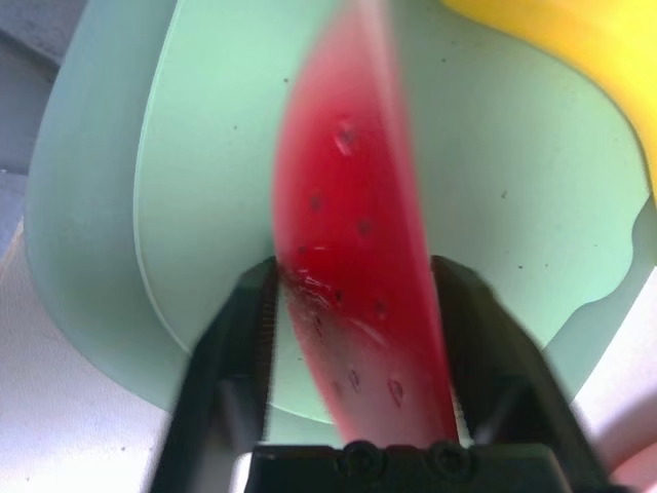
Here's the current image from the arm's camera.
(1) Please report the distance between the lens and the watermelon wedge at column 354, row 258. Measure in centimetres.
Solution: The camera is separated from the watermelon wedge at column 354, row 258 by 10.1 cm.
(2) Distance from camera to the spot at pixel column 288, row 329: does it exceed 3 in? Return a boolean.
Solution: true
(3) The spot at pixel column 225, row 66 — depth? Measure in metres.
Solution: Along the camera's viewing axis, the spot at pixel column 225, row 66 is 0.117 m out.
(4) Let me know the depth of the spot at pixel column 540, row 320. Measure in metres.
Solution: The camera is separated from the spot at pixel column 540, row 320 by 0.161 m.
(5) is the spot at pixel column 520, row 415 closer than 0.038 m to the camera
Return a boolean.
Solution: false
